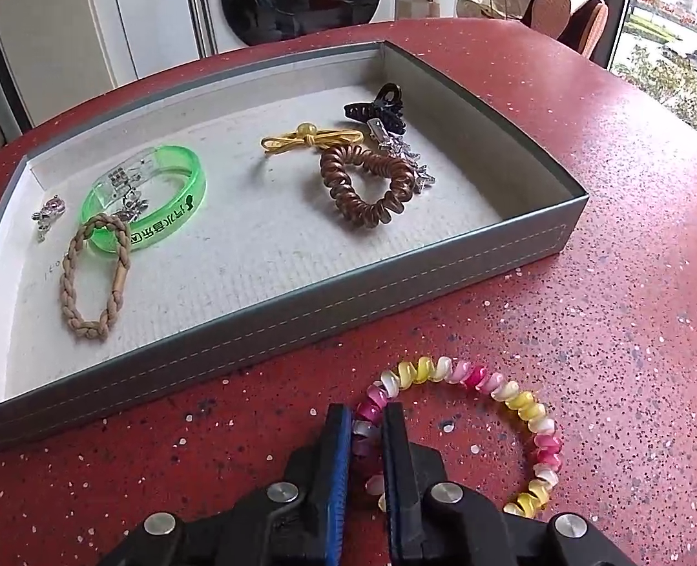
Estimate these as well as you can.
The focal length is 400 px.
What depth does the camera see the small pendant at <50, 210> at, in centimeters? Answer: roughly 19.8 centimeters
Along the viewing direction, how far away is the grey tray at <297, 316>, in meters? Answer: roughly 0.128 meters
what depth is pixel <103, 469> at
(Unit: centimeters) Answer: roughly 11.8 centimeters
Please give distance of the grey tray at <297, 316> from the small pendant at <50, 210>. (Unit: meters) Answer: roughly 0.196 meters
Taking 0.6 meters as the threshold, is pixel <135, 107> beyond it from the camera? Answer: no
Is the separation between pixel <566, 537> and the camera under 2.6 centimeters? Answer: no
